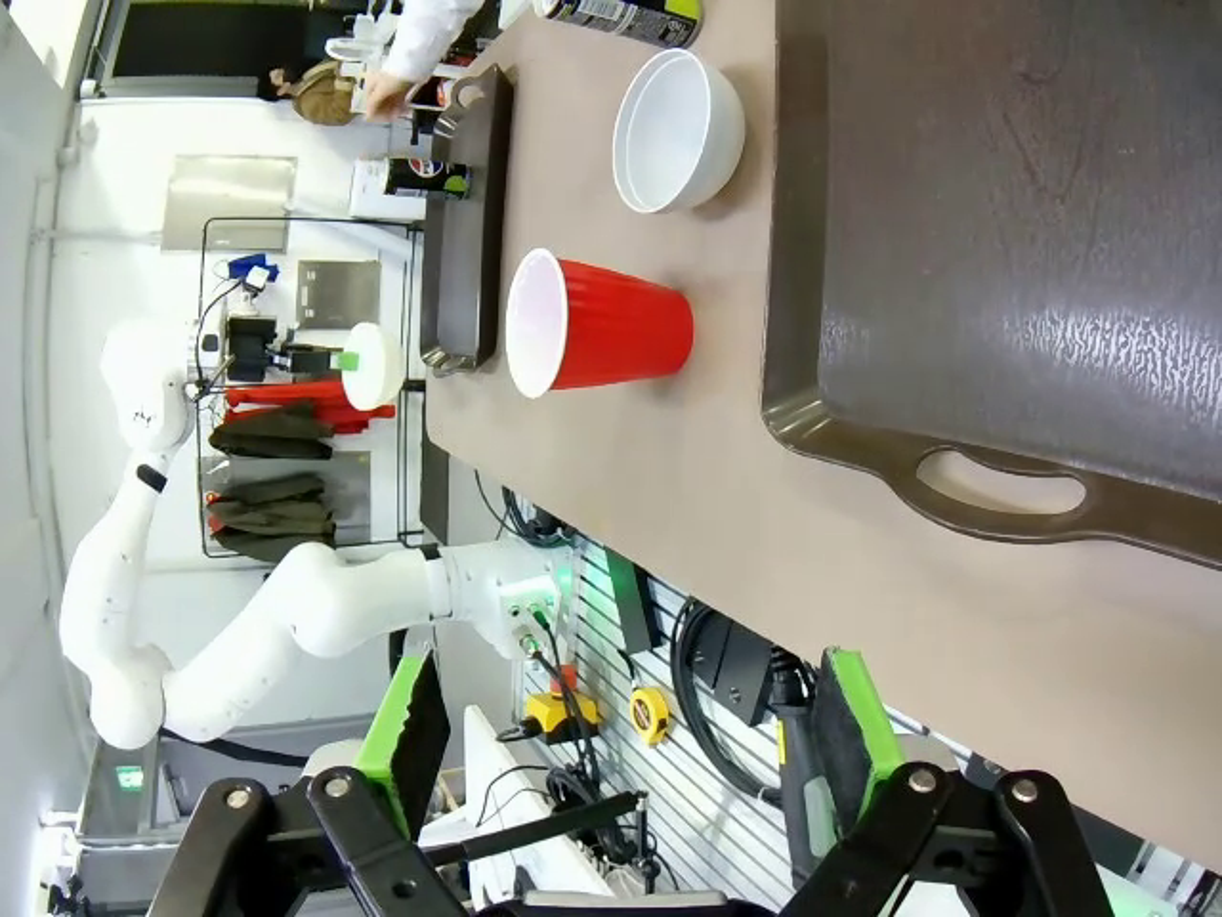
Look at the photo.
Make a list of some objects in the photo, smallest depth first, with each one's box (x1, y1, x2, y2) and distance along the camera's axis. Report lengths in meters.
brown tray: [762, 0, 1222, 567], 0.369 m
red plastic cup: [506, 248, 693, 399], 0.407 m
white bowl: [613, 50, 745, 214], 0.455 m
yellow tape measure: [628, 688, 670, 747], 0.788 m
black can: [386, 159, 472, 199], 0.816 m
brown tray: [420, 67, 514, 374], 0.895 m

